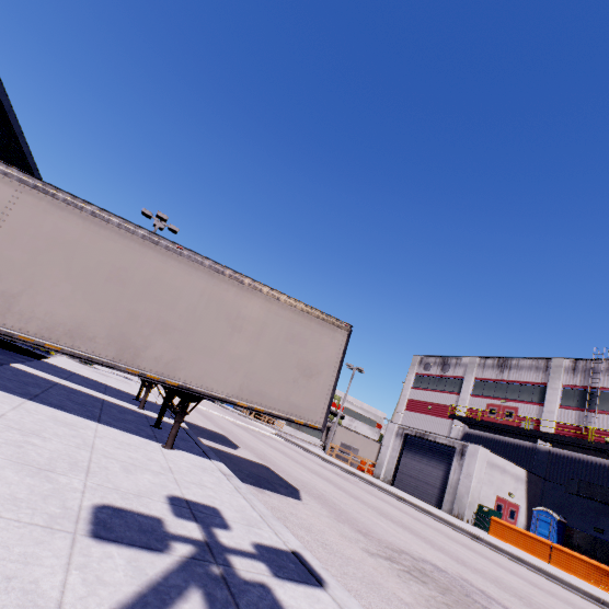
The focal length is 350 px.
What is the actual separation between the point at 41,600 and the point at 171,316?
5.72m

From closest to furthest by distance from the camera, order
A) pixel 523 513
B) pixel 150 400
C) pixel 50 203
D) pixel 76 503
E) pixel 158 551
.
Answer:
pixel 158 551 → pixel 76 503 → pixel 50 203 → pixel 150 400 → pixel 523 513

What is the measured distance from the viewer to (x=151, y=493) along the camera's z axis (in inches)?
167

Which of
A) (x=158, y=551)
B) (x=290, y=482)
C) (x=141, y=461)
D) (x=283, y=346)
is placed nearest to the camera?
(x=158, y=551)

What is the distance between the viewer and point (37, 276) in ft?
20.5

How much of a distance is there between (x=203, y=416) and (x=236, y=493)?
17.7 meters

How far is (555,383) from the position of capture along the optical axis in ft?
96.8

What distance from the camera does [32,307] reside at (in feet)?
20.2

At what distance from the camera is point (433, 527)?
15283mm

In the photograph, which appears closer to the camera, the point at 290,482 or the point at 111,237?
the point at 111,237

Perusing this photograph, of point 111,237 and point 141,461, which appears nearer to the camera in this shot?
point 141,461

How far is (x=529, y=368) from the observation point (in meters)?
32.1

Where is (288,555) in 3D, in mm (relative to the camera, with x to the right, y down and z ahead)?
(-194, 3005, 4115)

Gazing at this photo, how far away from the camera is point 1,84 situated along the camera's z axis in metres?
7.31

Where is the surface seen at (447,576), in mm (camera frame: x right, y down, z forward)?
(3109, 5951, 7586)

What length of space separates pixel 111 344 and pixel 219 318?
2.19 meters

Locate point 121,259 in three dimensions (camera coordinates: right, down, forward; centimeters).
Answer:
(-367, -89, 695)

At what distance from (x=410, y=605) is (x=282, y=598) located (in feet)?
10.2

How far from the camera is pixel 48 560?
2.26m

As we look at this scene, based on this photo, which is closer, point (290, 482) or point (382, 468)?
point (290, 482)

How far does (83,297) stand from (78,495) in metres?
4.25

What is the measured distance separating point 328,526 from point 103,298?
6.69m

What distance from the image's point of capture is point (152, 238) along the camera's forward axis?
7.27 metres
